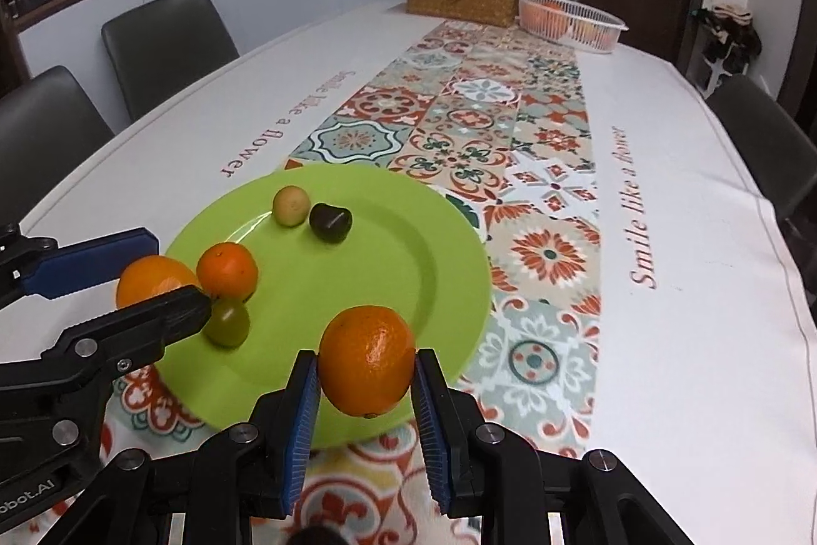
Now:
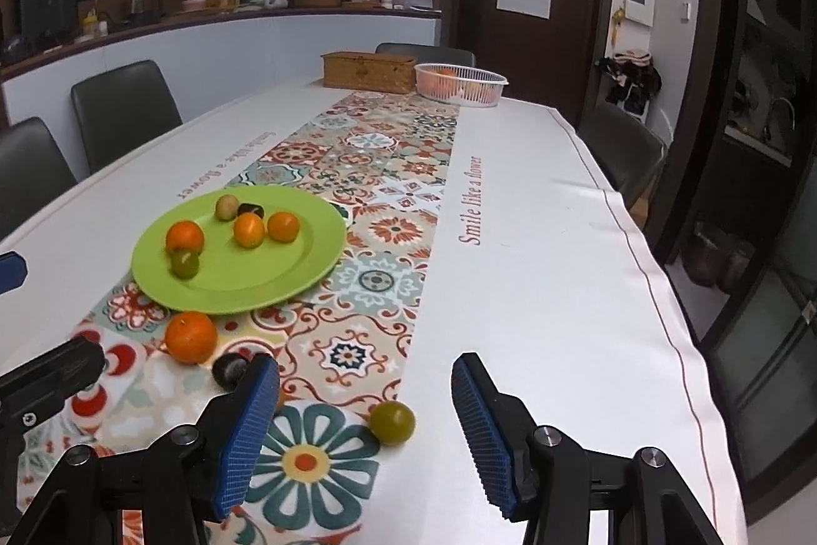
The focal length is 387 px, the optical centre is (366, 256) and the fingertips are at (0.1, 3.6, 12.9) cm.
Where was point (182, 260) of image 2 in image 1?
[222, 318]
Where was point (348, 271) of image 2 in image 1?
[491, 342]
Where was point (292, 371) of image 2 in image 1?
[408, 541]
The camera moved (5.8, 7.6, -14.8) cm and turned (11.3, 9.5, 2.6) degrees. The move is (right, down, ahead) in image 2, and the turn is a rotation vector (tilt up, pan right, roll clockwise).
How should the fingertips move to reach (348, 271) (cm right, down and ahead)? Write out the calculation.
Same point in image 1: (491, 342)
Lens distortion: small
With the camera's turn undone = (491, 342) rotated by (-11.3, -9.5, -2.6) degrees = (434, 417)
Disparity in y = 417 - 271 = 146 px
Pixels from centre = 417 - 256 = 161 px
Depth = (focal length * move down - pixels from centre * move ahead) / disparity = (387 * 7.6 - 161 * (-14.8)) / 146 = (2941.2 - (-2382.8)) / 146 = 5324 / 146 = 36.5 cm
Right of the camera = (x - centre x) * depth / focal length = (348 - 366) * 36.5 / 387 = -1.7 cm
Down from the camera = (y - centre y) * depth / focal length = (271 - 256) * 36.5 / 387 = 1.4 cm
From the fingertips = (right, down, depth) - fingertips = (-1.7, 1.4, 36.5) - (0.1, 3.6, 12.9) = (-1.8, -2.2, 23.6) cm
Between the fingers? no
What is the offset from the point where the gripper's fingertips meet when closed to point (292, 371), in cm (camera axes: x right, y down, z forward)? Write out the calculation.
Same point in image 1: (408, 541)
Lens distortion: too large to triangulate
Depth ~ 26.6 cm
Right of the camera ~ -5.3 cm
Down from the camera ~ 8.2 cm
From the fingertips = (right, down, depth) - fingertips = (-5.3, 8.2, 26.6) - (0.1, 3.6, 12.9) = (-5.4, 4.6, 13.7) cm
Between the fingers? no
